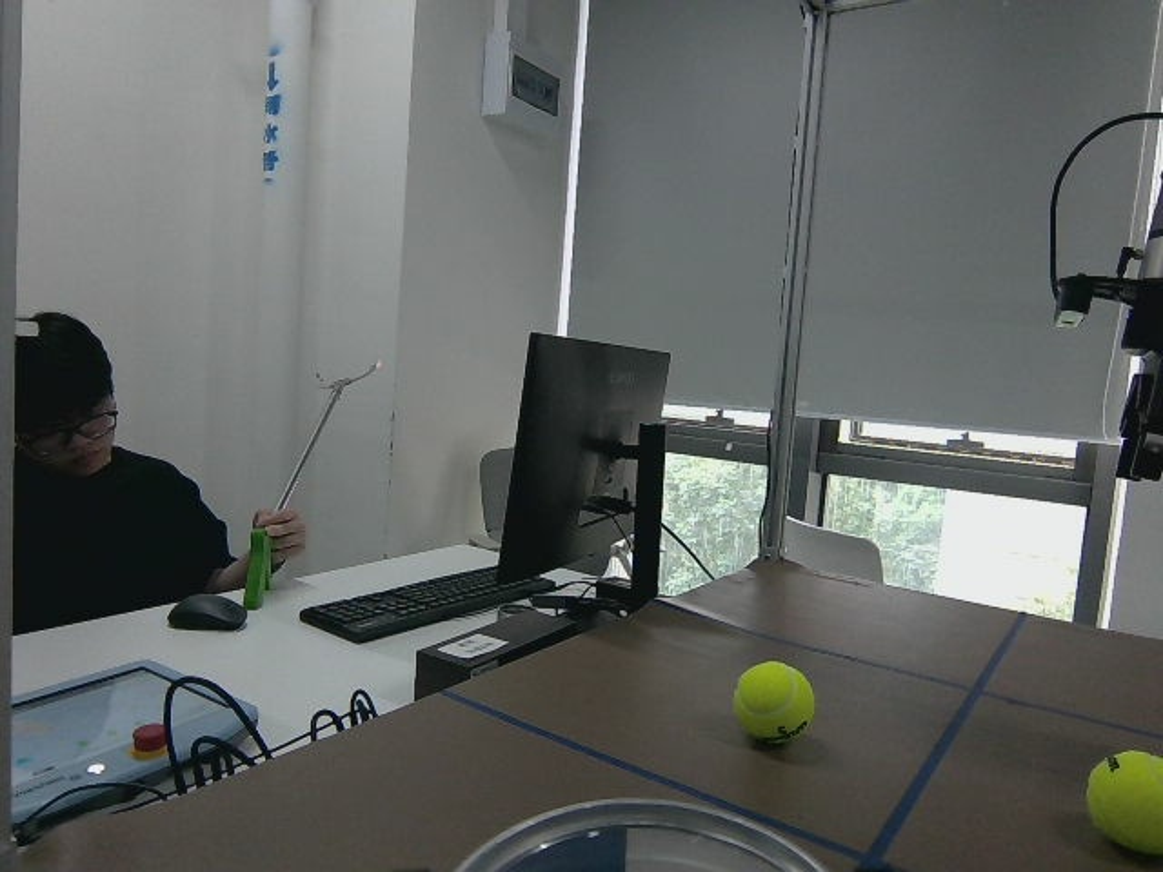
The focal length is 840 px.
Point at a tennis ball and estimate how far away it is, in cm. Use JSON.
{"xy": [773, 703], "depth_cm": 71.5}
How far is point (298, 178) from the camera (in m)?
2.490
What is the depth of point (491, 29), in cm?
261.0
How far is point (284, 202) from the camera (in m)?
2.474
